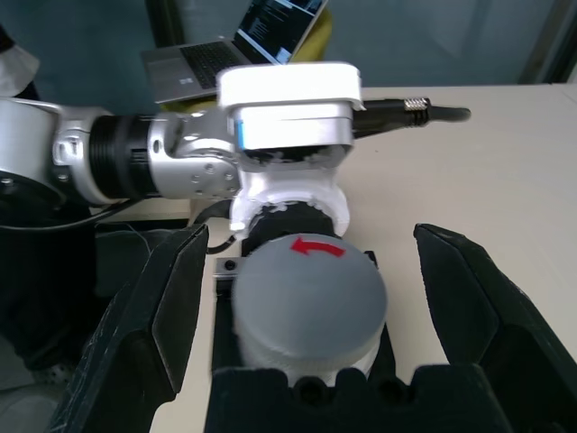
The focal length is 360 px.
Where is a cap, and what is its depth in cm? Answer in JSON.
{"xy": [310, 293], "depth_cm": 11.2}
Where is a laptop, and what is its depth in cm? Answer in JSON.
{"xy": [262, 35], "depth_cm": 67.8}
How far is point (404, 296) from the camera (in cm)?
30.8
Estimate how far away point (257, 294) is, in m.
0.11
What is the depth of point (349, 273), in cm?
11.9
